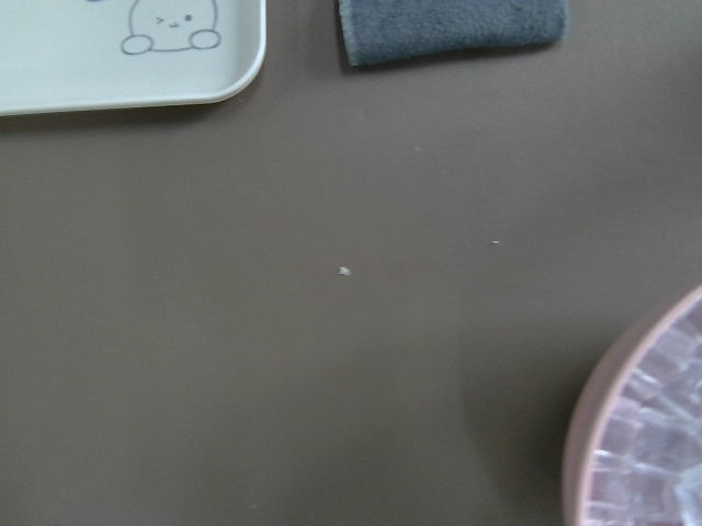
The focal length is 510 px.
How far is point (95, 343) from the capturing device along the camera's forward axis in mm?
291

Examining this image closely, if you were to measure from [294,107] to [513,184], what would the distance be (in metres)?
0.131

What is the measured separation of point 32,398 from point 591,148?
0.346 metres

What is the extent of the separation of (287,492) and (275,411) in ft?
0.144

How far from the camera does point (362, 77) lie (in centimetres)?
29.0

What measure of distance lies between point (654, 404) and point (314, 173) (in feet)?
0.646

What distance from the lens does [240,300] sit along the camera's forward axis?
0.286 m

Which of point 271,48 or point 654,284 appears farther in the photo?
point 271,48

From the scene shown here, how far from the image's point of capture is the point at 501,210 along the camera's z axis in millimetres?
279

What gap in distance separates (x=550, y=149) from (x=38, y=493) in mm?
347

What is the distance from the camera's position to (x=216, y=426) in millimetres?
282

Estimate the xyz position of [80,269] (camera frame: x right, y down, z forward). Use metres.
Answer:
(-0.158, 0.004, 0.295)

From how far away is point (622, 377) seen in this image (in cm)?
17.2

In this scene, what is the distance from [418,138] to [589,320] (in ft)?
0.444

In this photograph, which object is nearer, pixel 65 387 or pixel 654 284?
pixel 654 284

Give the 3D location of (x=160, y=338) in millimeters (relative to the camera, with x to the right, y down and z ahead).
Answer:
(-109, 44, 288)

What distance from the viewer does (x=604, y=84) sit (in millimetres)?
279

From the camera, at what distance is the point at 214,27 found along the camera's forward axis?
0.297 meters

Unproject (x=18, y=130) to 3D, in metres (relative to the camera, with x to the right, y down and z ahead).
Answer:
(-0.201, -0.079, 0.304)

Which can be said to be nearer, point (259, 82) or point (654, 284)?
point (654, 284)

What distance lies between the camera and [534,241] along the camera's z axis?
0.276 meters
